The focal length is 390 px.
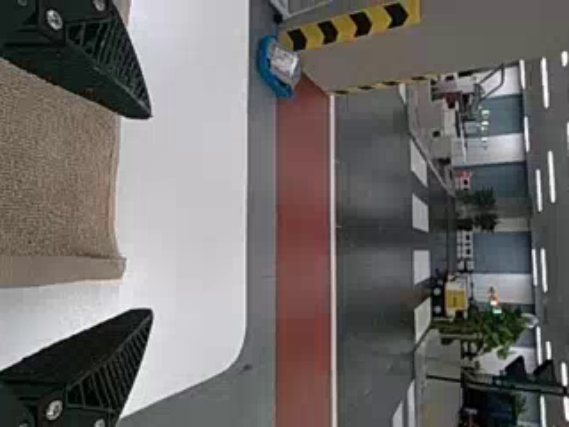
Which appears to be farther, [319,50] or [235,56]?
[319,50]

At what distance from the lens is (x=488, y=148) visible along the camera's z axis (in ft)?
41.95

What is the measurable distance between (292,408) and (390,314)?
2585mm

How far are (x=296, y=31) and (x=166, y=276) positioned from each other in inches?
85.06

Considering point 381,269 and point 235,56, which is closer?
point 235,56

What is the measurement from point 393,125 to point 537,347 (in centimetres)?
1024.8

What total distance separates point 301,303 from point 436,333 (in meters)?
6.19

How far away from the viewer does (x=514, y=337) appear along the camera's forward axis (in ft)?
25.39

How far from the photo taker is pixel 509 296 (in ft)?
41.26

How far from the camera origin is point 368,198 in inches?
156.41

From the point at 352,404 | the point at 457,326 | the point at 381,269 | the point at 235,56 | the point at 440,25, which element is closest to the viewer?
the point at 235,56

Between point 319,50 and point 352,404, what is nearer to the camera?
point 319,50

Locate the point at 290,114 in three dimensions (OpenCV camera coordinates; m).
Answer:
(0.042, -0.615, 2.405)

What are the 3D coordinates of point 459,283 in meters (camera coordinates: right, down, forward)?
(3.670, 1.471, 7.896)

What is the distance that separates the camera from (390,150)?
4954 mm

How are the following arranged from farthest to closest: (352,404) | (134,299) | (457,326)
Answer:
(457,326), (352,404), (134,299)

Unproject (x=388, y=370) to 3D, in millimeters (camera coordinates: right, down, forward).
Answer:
(1186, 1790, 4329)

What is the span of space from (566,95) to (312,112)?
7442mm

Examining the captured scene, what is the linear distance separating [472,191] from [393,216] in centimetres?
962.4

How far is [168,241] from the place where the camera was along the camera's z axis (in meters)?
0.33

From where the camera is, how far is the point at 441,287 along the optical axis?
324.54 inches

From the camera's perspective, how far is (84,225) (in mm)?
249

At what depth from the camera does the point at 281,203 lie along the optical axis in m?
2.24
